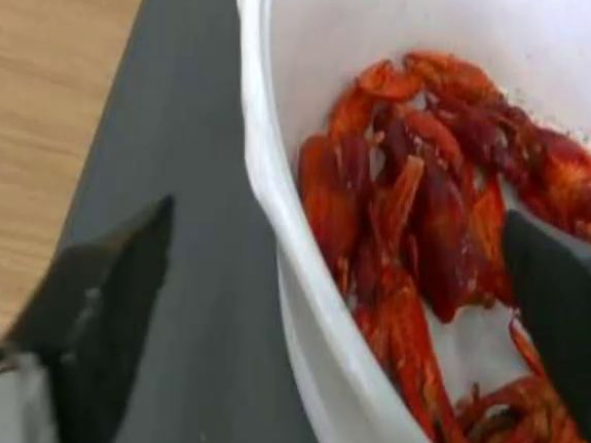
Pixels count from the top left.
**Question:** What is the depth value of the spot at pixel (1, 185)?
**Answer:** Around 20.7cm.

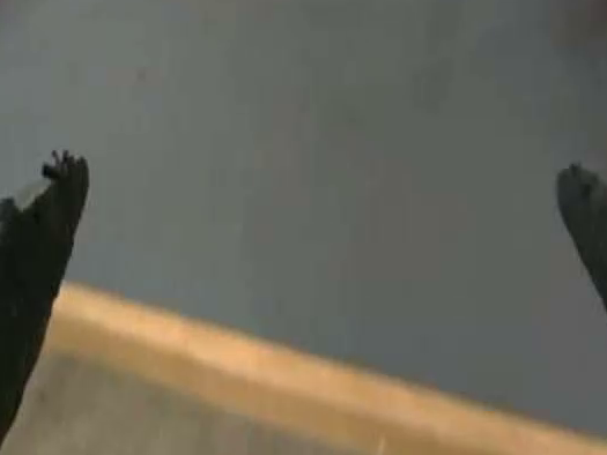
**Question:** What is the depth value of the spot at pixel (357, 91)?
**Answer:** Around 34.3cm.

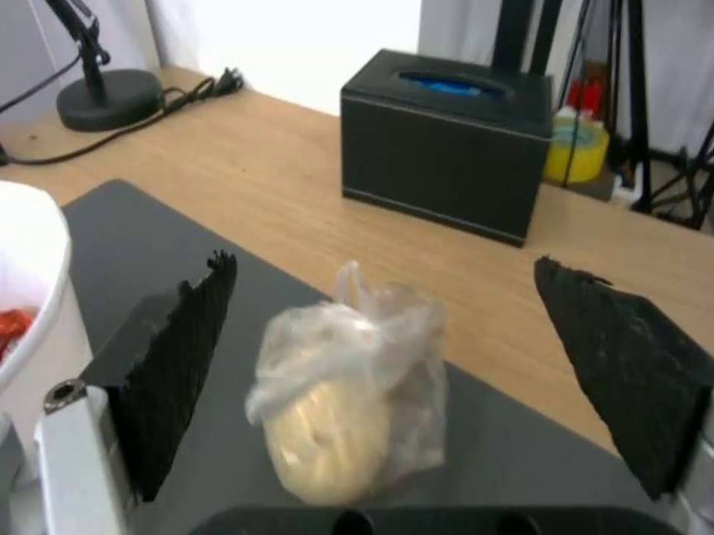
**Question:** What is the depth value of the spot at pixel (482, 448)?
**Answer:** Around 24.1cm.

